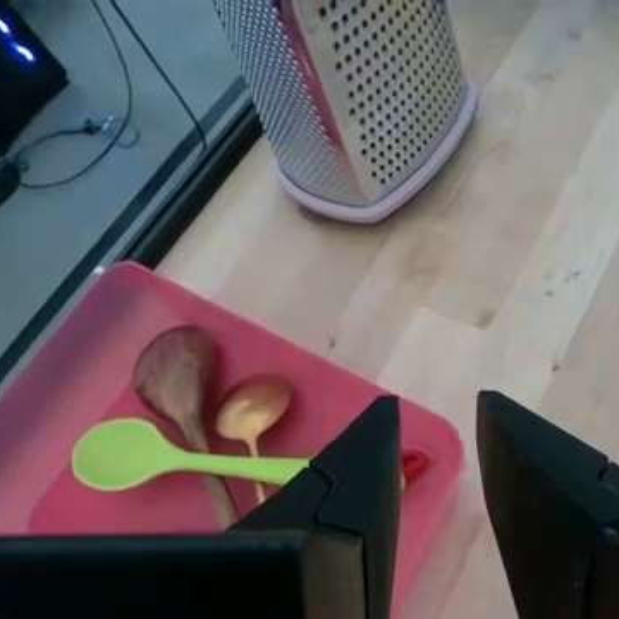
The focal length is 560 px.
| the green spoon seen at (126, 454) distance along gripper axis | 7.6 in |
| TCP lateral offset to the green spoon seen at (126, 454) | left: 6.6 in |
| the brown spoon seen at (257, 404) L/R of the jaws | left |
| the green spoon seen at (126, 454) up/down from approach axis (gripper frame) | down: 5.5 in |
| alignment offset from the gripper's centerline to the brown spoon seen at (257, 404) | left: 3.4 in / down: 4.4 in |
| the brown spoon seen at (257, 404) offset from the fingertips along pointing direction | 8.1 in |
